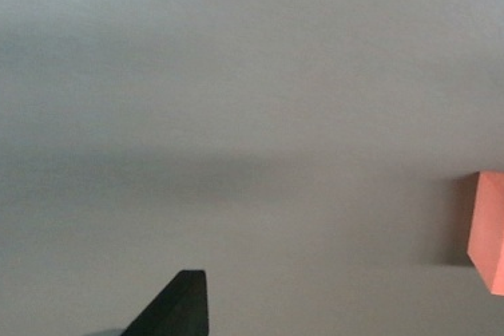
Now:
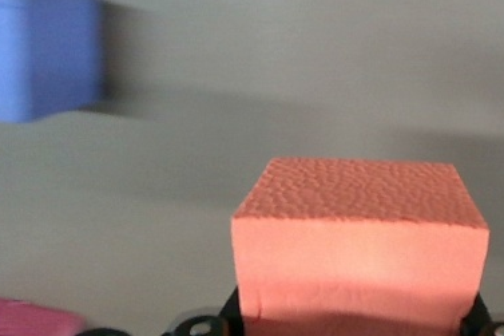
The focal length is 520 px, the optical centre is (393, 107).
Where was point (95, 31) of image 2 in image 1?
out of view
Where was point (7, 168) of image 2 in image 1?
out of view
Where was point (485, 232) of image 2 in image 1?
moved
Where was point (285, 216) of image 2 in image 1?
moved
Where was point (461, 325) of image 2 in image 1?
on the gripper
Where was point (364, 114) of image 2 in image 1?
out of view
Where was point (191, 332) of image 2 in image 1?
on the gripper
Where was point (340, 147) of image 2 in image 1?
out of view
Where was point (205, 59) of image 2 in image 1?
out of view
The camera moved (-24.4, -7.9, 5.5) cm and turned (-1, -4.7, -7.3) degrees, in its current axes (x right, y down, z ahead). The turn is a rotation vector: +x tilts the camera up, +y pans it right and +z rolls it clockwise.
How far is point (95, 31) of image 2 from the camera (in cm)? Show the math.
Match in image 1: out of view, so can't triangulate
Depth by eye ≈ 28.3 cm
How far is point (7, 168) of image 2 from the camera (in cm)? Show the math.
Match in image 1: out of view, so can't triangulate
Depth by eye ≈ 29.8 cm
